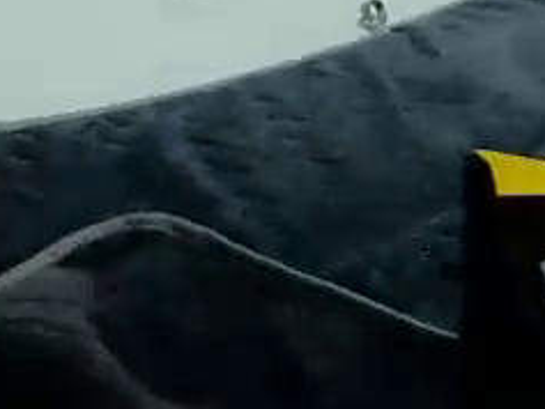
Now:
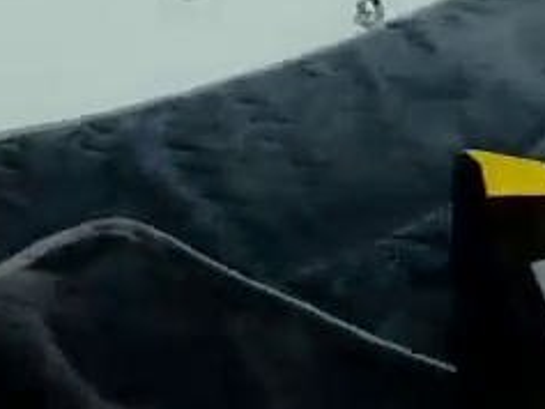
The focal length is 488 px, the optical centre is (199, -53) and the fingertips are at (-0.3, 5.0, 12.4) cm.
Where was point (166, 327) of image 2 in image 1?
[207, 322]
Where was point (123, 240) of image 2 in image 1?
[159, 234]
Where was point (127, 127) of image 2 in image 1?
[146, 120]
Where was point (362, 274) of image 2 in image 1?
[394, 266]
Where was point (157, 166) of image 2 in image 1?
[183, 160]
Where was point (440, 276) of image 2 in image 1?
[458, 272]
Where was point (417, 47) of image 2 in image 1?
[420, 51]
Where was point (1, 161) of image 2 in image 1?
[13, 152]
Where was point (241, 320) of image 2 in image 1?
[290, 310]
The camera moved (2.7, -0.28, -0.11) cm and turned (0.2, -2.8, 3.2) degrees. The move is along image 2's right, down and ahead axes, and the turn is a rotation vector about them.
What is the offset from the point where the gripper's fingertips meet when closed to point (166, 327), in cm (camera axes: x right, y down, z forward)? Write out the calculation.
Same point in image 1: (207, 322)
Lens distortion: too large to triangulate
Depth ≈ 12.9 cm
Right of the camera ≈ -1.1 cm
Down from the camera ≈ 13.0 cm
Offset = (right, down, depth) - fingertips = (-1.1, 13.0, 12.9) - (-0.3, 5.0, 12.4) = (-0.8, 8.0, 0.5) cm
Between the fingers? no
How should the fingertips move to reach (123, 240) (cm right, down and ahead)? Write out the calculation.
Same point in image 1: (159, 234)
Lens distortion: too large to triangulate
Depth ≈ 16.8 cm
Right of the camera ≈ -3.1 cm
Down from the camera ≈ 11.7 cm
Offset = (right, down, depth) - fingertips = (-3.1, 11.7, 16.8) - (-0.3, 5.0, 12.4) = (-2.8, 6.7, 4.4) cm
Between the fingers? no
